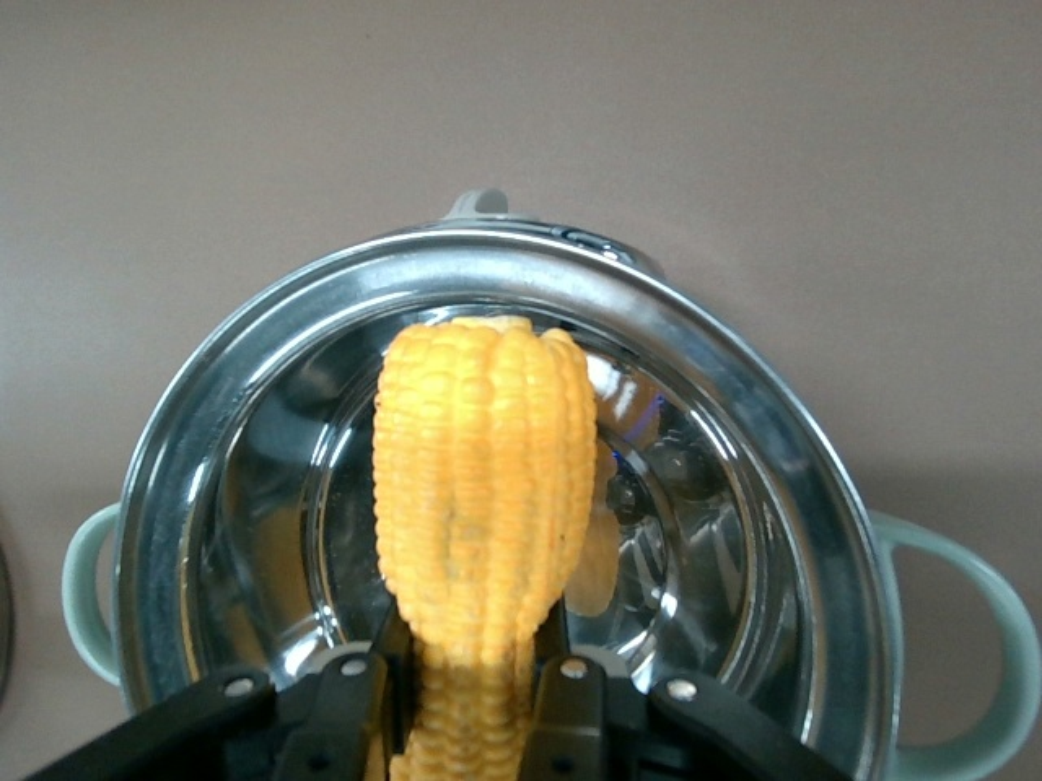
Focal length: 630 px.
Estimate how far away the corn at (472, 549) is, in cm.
13.1
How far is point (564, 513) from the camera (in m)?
0.130
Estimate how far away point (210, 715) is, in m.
0.102
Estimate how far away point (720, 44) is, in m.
0.289
